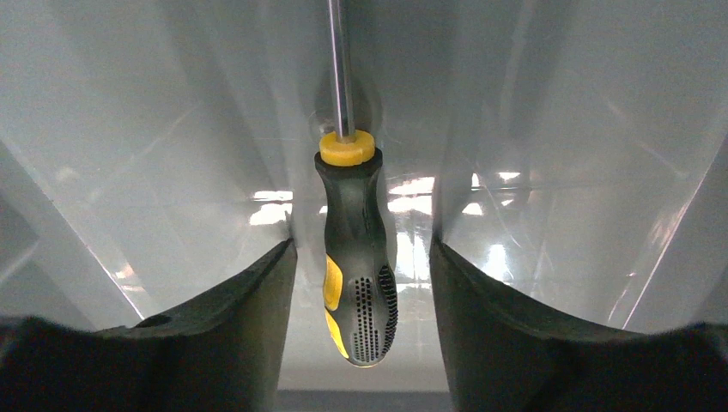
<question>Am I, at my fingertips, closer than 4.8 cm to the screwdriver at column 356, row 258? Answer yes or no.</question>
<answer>yes</answer>
